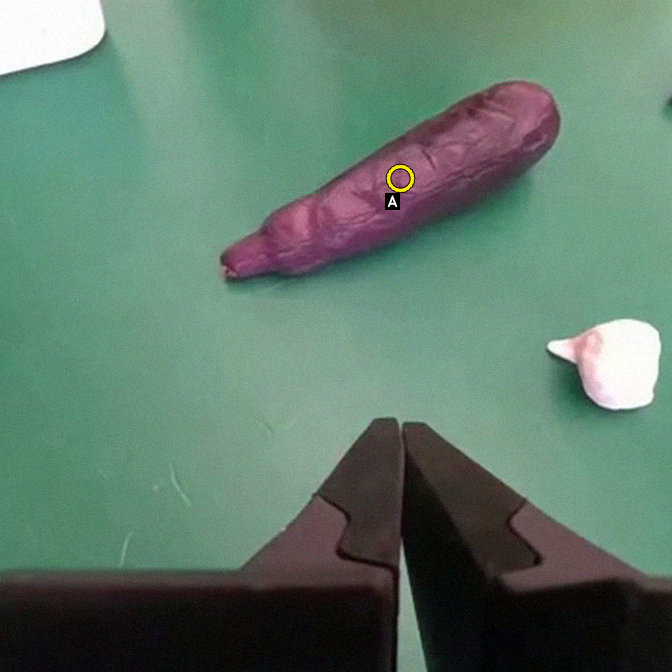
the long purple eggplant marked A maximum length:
0.157 metres
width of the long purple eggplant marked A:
0.035 metres
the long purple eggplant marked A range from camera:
0.244 metres
